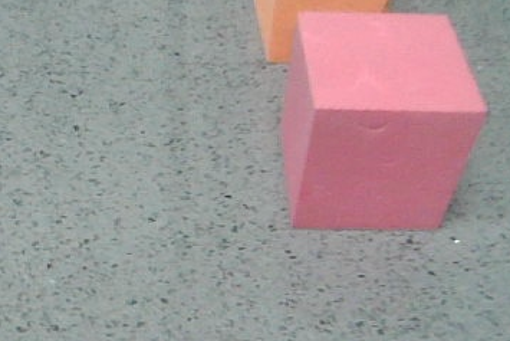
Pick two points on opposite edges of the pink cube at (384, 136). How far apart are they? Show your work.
Physical size: about 8.1 cm
Edge pixels: (384, 13), (384, 228)
Apparent size = 228 - 13 = 215 px
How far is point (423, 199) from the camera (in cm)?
26.8
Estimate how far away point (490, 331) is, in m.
0.252
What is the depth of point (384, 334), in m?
0.249
